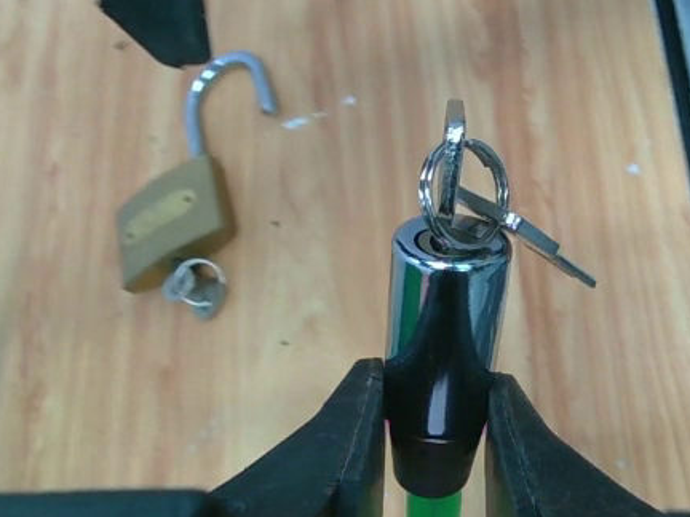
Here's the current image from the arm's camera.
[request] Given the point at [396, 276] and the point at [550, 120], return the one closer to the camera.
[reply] point at [396, 276]
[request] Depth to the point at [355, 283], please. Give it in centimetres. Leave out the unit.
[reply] 31.1
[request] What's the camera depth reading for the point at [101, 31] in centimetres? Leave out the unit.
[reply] 48.5
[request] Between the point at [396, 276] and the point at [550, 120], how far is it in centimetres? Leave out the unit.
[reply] 18.7
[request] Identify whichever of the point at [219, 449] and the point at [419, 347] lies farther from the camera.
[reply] point at [219, 449]
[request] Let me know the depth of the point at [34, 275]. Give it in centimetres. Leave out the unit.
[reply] 44.5
